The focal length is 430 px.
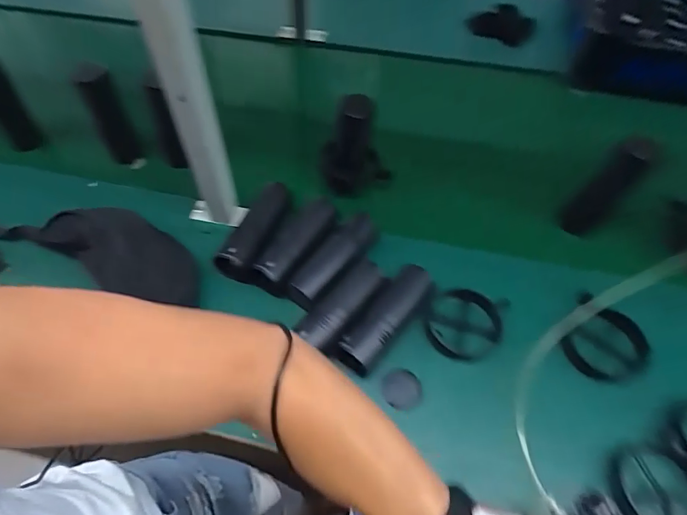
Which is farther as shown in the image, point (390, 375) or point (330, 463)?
point (390, 375)

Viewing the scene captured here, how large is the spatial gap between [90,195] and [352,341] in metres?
0.559

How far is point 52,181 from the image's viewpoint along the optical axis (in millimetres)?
738

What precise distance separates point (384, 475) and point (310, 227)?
0.398 meters

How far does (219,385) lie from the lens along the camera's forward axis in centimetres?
25.0

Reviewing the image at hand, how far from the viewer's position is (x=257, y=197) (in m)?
0.680

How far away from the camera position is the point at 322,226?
2.007ft

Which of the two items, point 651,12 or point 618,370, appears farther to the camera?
point 651,12

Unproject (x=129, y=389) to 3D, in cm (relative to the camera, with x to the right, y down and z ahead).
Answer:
(-11.5, 7.1, 21.8)

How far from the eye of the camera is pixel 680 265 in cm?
50.4

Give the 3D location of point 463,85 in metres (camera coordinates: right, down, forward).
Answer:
(0.287, -0.417, 1.061)

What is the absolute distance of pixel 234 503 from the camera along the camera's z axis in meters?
0.516

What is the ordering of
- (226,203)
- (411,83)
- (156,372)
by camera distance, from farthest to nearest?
(411,83) → (226,203) → (156,372)

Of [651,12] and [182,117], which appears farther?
[651,12]

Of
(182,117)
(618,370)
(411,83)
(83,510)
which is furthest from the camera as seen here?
(411,83)

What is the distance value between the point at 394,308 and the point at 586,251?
0.415 m

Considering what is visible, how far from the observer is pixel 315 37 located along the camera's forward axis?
965 millimetres

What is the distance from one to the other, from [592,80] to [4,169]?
4.123 ft

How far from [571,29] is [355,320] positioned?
0.942m

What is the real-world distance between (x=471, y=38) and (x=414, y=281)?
0.740m

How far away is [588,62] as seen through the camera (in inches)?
39.68

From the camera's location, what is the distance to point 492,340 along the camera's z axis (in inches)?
23.10

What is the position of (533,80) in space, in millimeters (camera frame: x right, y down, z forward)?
(438, -412, 1031)
